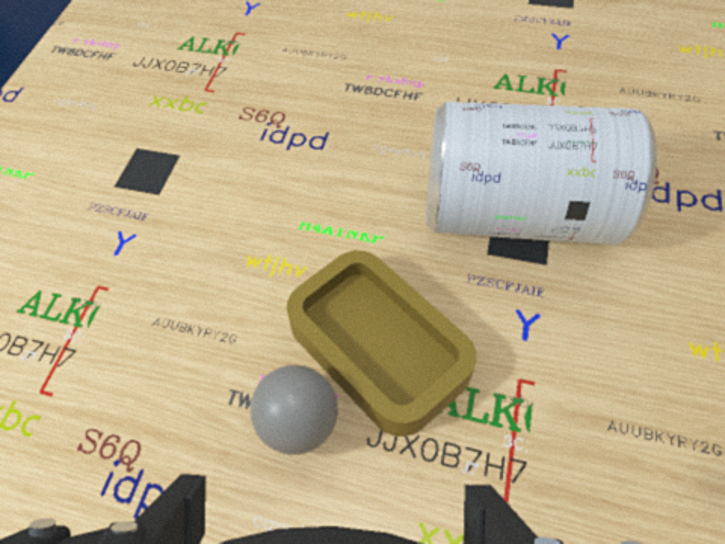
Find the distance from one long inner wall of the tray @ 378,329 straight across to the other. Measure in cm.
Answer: Around 4.5 cm
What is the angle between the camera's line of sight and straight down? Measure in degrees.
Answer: Around 33 deg
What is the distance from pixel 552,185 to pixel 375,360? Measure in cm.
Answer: Around 12.7 cm
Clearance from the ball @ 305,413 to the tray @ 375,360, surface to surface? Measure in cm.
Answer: Around 0.8 cm
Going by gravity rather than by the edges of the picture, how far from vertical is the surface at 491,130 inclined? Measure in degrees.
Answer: Around 82 deg
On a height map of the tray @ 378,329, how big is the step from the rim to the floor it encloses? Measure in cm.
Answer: Around 1.2 cm
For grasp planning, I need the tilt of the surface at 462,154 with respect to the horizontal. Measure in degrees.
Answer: Around 31 deg
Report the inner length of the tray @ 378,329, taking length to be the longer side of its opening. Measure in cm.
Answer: Around 8.0 cm
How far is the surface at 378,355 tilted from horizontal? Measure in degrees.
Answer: Around 0 deg
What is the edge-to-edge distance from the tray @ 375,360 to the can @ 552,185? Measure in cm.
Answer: Around 3.4 cm
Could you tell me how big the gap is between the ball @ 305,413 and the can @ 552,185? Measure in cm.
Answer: Around 10.6 cm
